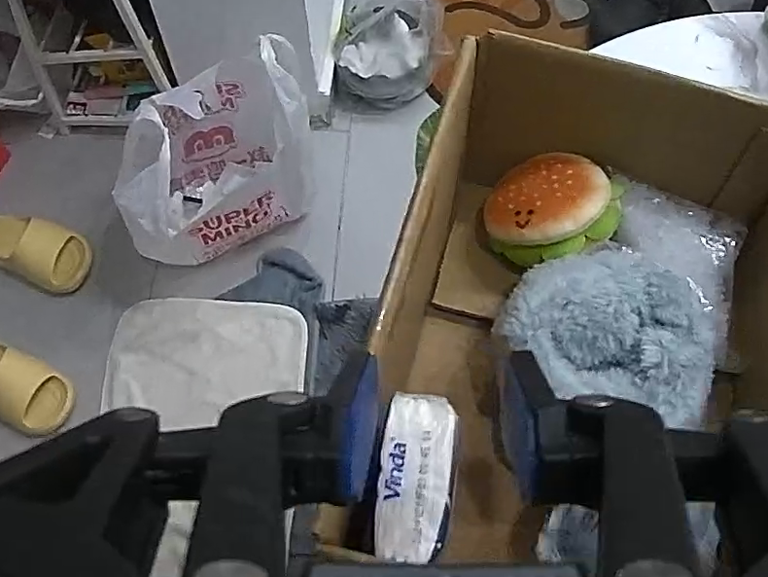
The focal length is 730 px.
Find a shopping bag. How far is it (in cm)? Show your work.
Position in the image: (218, 166)
Edges: (117, 208), (308, 113)
Size in the image = sqrt((308 - 117)^2 + (208 - 113)^2) = 213 px
Actual size: about 29.4 cm
Depth = focal length * actual size / size in the image = 730 * 29.4 / 213 = 100.8 cm
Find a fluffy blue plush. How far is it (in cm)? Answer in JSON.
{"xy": [606, 322], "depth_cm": 24.9}
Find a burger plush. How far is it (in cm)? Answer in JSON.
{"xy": [548, 208], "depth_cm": 29.8}
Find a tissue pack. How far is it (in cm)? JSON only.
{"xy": [420, 472], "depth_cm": 20.4}
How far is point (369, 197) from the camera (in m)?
1.209
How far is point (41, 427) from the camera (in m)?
0.929
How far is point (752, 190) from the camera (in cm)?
30.6
